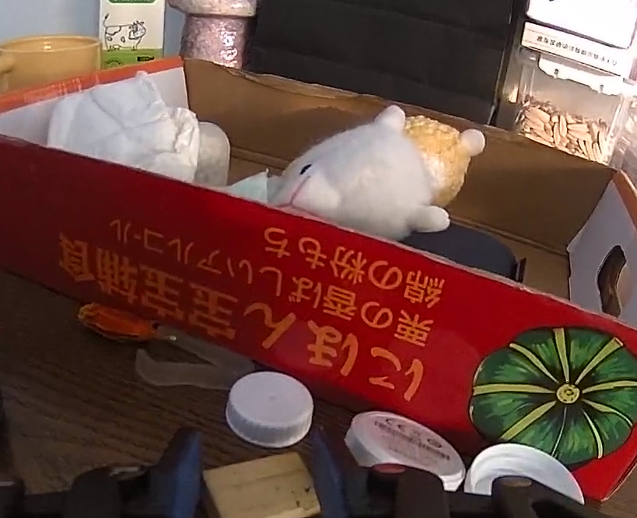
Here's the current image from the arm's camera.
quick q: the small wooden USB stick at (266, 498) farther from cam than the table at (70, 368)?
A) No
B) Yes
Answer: A
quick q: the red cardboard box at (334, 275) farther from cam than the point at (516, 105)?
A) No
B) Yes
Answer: A
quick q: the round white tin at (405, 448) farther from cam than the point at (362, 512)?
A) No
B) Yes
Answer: B
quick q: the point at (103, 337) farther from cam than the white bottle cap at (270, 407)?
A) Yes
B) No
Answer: A
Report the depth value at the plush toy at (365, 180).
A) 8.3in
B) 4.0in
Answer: A
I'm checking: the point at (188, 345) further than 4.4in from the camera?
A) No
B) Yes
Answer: B
